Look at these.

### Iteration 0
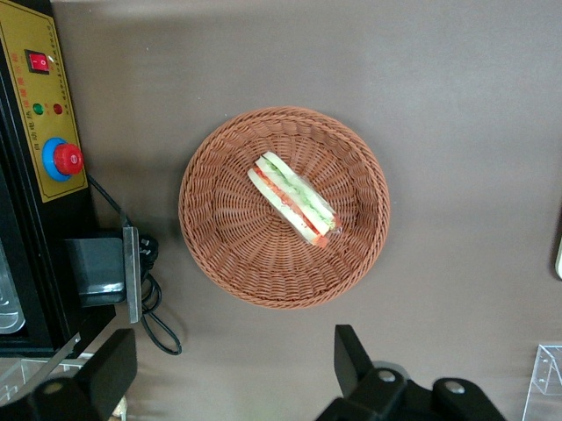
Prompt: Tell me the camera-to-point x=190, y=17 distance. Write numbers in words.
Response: Forty-five centimetres.

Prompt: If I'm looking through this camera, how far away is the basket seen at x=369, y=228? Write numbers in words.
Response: Forty-eight centimetres.


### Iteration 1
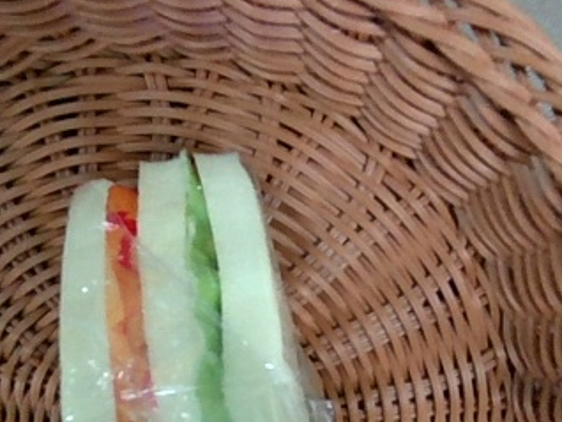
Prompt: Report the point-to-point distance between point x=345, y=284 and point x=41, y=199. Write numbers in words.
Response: Nine centimetres.


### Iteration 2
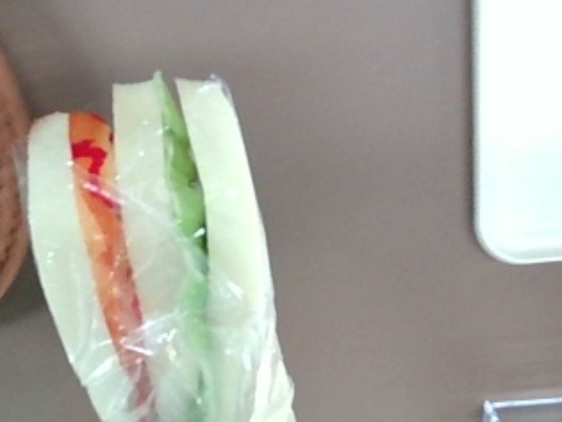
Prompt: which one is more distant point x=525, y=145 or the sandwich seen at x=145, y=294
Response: Point x=525, y=145.

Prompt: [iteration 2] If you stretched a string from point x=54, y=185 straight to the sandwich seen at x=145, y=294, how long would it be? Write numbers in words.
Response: Four centimetres.


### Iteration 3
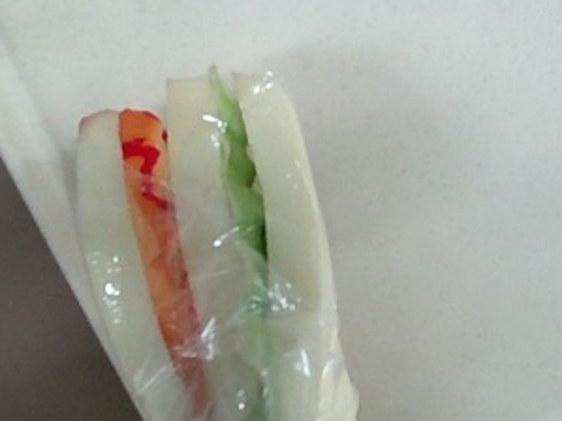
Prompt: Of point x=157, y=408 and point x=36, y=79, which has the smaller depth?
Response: Point x=157, y=408.

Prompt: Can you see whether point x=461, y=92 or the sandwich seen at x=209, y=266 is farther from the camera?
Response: Point x=461, y=92.

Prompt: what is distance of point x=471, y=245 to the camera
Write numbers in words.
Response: Twenty-two centimetres.

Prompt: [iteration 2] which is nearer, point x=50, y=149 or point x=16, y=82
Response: Point x=50, y=149.


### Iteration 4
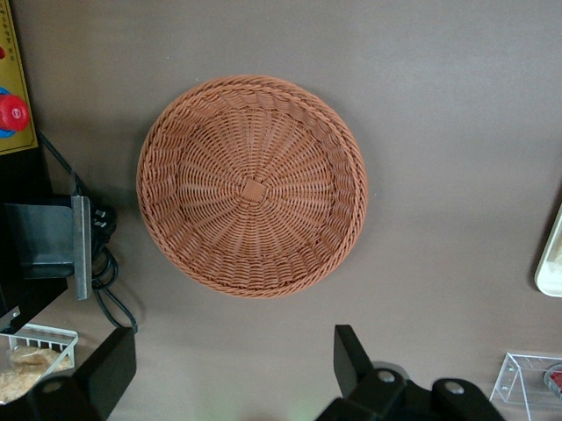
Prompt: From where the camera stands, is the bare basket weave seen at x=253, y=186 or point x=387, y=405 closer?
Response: Point x=387, y=405.

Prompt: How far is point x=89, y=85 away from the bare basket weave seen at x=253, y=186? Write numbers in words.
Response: Twenty-five centimetres.

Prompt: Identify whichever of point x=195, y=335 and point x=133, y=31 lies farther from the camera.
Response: Point x=195, y=335.

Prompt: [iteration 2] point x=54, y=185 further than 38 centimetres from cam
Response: No.

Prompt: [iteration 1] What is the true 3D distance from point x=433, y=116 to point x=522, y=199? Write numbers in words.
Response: Three centimetres.

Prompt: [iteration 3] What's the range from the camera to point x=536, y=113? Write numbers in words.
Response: Twenty-one centimetres.

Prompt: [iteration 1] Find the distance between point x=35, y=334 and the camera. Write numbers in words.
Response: Twenty-one centimetres.

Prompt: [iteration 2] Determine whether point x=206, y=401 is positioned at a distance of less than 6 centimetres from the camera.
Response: No.

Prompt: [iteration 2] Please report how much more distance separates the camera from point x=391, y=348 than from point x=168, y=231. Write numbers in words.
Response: Thirty-six centimetres.

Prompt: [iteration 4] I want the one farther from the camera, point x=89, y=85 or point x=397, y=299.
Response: Point x=397, y=299.

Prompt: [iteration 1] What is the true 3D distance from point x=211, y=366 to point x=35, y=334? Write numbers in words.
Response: Nine centimetres.

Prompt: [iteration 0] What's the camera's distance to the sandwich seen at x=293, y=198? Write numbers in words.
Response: Forty-two centimetres.

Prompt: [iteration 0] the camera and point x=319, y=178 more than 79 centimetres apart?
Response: No.

